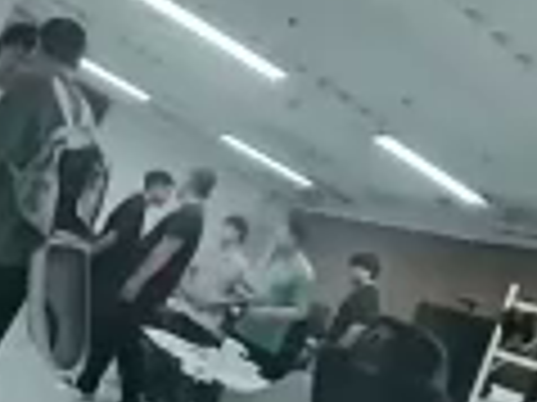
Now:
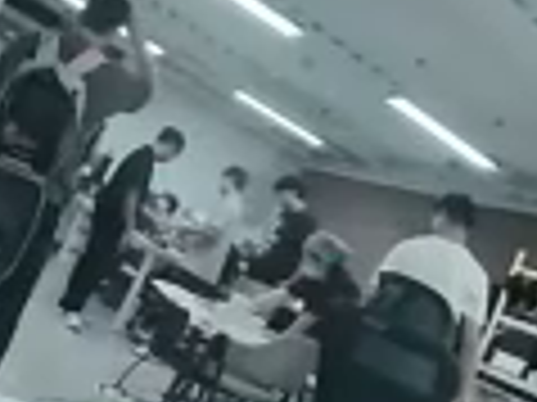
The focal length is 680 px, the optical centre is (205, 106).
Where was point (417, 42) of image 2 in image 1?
[402, 81]
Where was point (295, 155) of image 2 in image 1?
[284, 197]
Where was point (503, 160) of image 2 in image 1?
[491, 195]
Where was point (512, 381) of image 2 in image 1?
out of view
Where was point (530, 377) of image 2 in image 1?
out of view
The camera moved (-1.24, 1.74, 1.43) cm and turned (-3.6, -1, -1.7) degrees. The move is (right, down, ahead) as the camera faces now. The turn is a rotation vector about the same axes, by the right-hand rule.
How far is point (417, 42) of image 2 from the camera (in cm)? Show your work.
In image 1: (402, 81)
Lens distortion: too large to triangulate
Estimated depth ≈ 435.3 cm
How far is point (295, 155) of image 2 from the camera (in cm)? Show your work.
In image 1: (284, 197)
Lens distortion: small
Corrected for the turn = (284, 197) rotated by (3.6, 1, 1.7) degrees = (293, 156)
Parallax in x = 293 - 295 = -2 px, too small to triangulate
Estimated depth ≈ 474.4 cm
